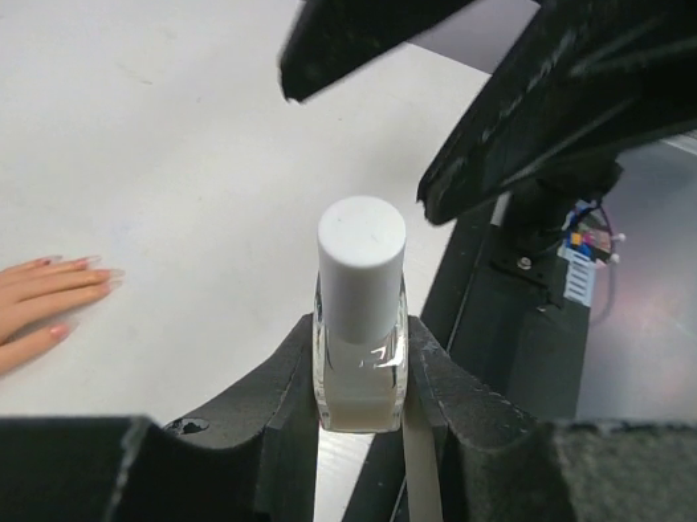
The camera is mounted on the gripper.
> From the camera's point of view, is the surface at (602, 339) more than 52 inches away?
no
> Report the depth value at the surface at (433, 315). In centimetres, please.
51.7 centimetres
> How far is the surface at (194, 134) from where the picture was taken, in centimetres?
60.6 centimetres
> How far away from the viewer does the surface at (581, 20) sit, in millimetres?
92 millimetres
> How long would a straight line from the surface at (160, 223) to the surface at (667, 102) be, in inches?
19.3 inches
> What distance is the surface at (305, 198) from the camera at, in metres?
0.578 metres
